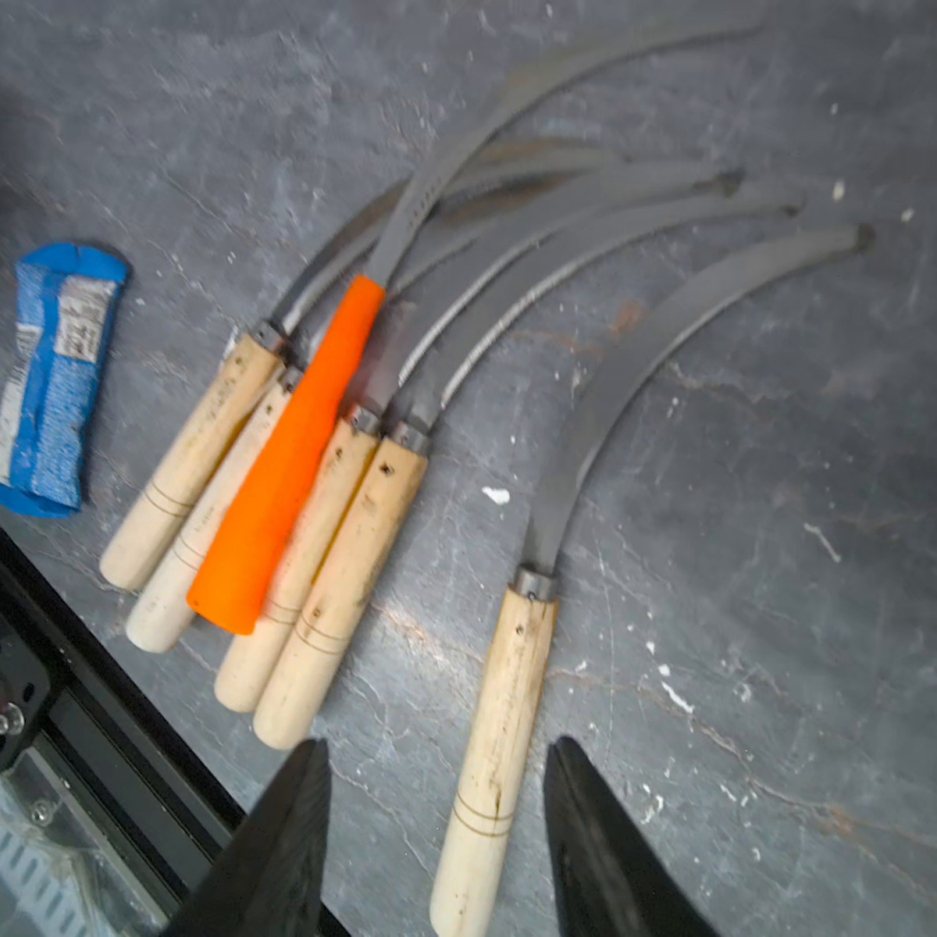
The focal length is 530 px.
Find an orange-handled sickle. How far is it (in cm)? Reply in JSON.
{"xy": [229, 587], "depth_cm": 20.6}
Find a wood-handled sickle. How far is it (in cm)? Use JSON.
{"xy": [475, 847], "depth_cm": 19.5}
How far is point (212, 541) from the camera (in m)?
0.21
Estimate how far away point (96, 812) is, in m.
0.28
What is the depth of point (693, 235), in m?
0.20
